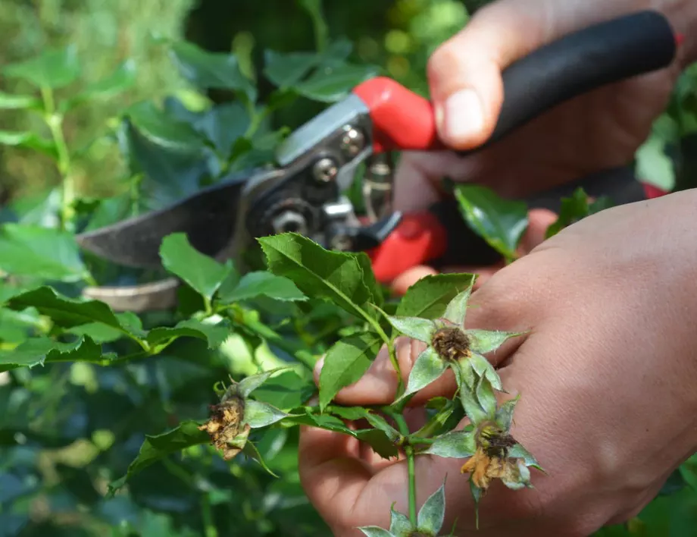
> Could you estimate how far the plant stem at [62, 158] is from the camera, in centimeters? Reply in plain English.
Close to 38.4 cm.
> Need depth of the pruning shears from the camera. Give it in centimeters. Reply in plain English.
Close to 38.7 cm.
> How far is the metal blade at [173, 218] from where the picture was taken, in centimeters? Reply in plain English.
37.2 cm or so.
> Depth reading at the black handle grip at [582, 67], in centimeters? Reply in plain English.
It's roughly 38.8 cm from the lens.
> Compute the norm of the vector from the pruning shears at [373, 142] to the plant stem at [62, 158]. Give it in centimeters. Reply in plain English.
About 10.0 cm, straight-line.
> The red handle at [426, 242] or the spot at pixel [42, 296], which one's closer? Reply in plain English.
the spot at pixel [42, 296]
